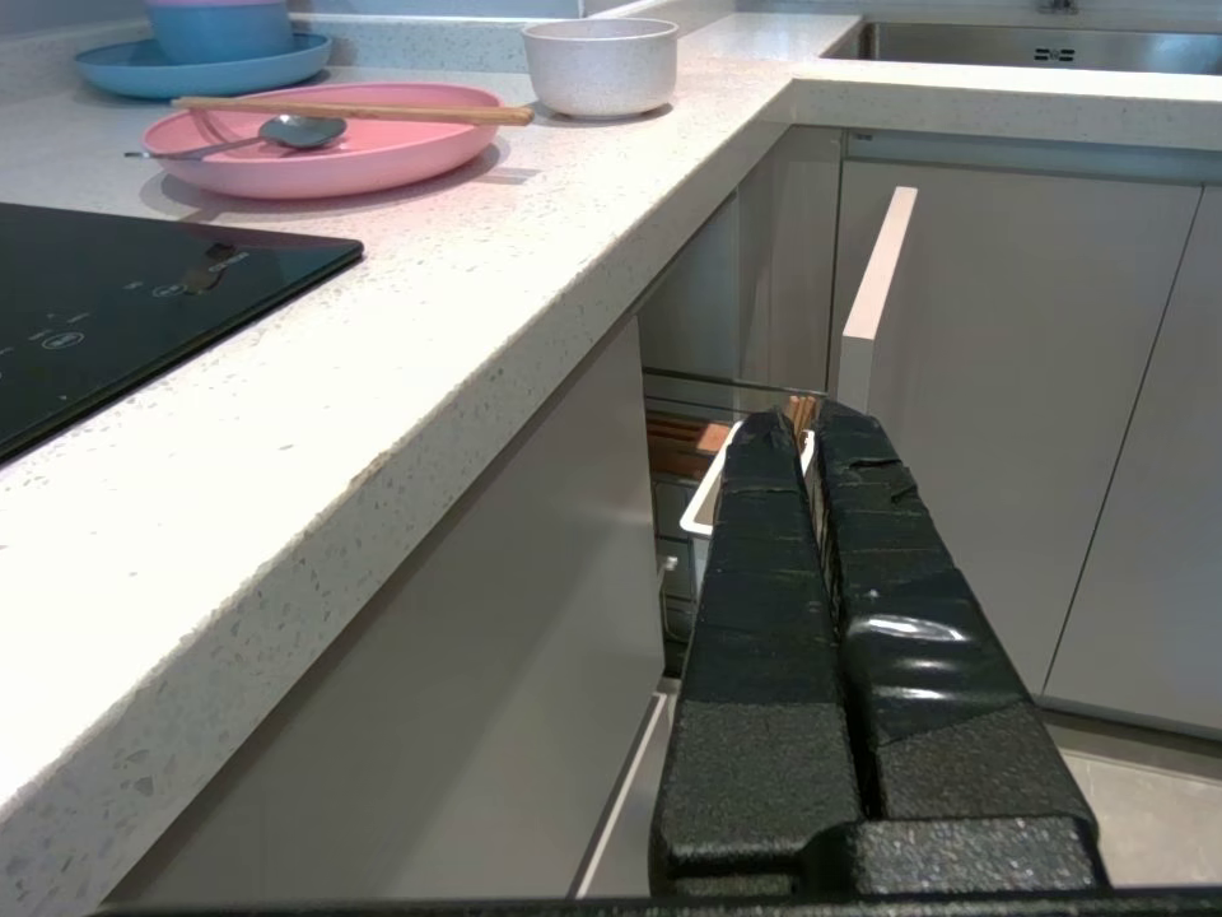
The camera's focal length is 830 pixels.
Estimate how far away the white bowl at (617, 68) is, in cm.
57.8
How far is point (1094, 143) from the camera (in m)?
0.691
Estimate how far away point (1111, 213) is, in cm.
72.2
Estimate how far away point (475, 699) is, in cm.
36.4
